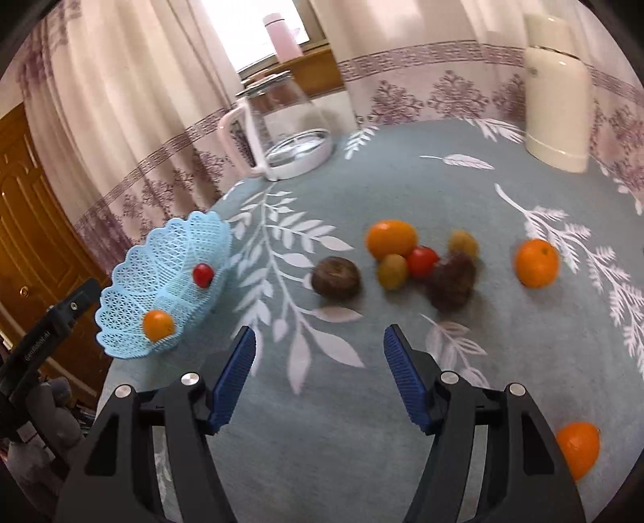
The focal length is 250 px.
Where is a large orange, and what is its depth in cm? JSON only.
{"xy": [387, 237], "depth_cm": 19.7}
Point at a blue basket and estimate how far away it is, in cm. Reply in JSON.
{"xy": [155, 273], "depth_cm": 30.0}
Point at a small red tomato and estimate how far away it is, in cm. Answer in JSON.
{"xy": [421, 262], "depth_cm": 17.8}
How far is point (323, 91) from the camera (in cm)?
50.7
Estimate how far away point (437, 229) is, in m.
0.218
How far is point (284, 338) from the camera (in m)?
0.196
